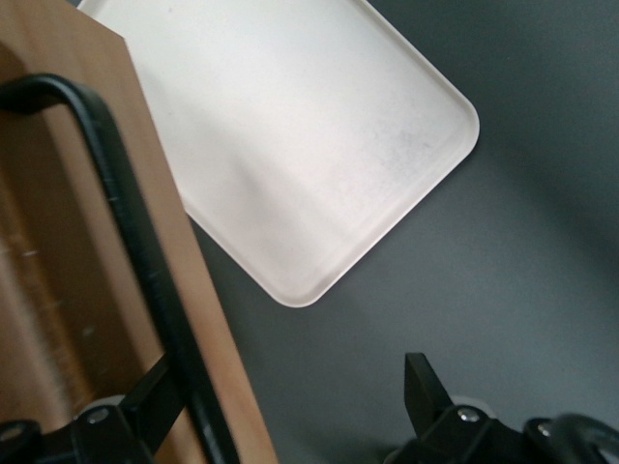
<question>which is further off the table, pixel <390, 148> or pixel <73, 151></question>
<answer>Pixel <73, 151>.</answer>
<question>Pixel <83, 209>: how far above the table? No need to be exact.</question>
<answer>About 23 cm.</answer>
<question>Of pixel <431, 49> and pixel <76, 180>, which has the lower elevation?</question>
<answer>Pixel <431, 49>.</answer>
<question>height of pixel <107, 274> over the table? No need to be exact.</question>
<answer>About 23 cm.</answer>
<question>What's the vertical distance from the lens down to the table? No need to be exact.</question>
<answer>About 37 cm.</answer>
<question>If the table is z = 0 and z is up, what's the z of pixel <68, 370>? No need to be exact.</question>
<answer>About 24 cm.</answer>
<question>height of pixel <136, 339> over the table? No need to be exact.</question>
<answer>About 23 cm.</answer>
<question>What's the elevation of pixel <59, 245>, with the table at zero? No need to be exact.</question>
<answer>About 23 cm.</answer>
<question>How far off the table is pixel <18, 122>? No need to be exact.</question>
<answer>About 24 cm.</answer>
